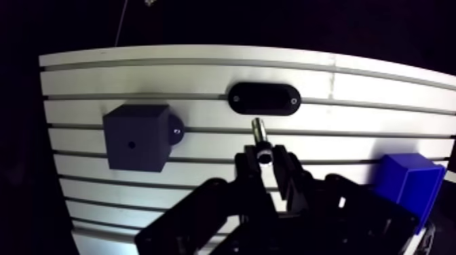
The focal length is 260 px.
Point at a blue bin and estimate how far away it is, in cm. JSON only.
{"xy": [410, 180], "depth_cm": 39.8}
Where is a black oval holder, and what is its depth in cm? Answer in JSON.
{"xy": [264, 99], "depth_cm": 35.2}
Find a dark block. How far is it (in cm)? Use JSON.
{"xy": [136, 135], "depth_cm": 31.4}
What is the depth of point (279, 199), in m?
0.419
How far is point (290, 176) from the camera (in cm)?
13.8
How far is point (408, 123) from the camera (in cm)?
37.2
